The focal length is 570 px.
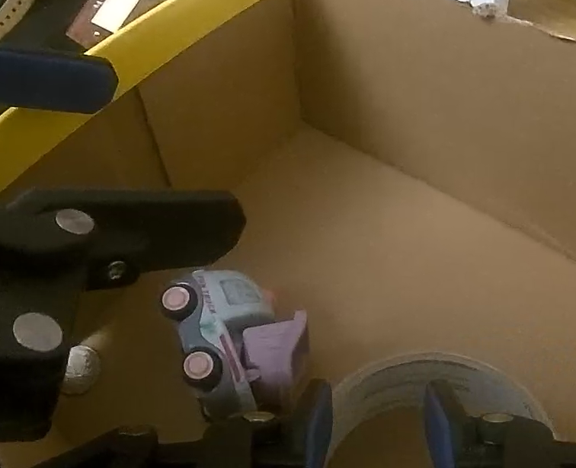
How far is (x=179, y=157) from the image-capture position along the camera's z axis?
9.90 inches

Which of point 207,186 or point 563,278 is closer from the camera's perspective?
point 563,278

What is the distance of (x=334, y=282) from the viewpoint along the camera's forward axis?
0.26 metres

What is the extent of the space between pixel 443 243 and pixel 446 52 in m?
0.09

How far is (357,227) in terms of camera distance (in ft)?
0.90

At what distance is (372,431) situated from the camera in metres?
0.21

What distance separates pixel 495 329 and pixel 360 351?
0.06 m

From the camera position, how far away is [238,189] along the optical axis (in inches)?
11.68

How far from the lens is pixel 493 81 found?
21.1cm

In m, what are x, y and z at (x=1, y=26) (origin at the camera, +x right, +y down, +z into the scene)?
(-0.220, -0.155, 0.368)

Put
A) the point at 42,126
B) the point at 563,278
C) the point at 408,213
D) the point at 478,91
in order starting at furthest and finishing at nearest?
the point at 408,213
the point at 563,278
the point at 478,91
the point at 42,126

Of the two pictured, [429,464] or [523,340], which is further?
[523,340]

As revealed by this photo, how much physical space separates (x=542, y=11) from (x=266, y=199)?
211 mm

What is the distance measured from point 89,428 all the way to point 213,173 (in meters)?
0.13

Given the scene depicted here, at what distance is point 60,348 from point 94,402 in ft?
0.61

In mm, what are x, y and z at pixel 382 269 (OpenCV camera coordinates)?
(43, 16, 259)

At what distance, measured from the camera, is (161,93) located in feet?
0.73

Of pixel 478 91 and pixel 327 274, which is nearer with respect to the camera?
pixel 478 91

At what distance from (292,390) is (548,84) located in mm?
148

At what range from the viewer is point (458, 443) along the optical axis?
0.09 m

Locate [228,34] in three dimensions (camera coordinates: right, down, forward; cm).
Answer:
(-2.7, -8.6, 23.5)

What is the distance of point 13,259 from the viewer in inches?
3.15

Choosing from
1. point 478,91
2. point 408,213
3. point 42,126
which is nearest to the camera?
point 42,126
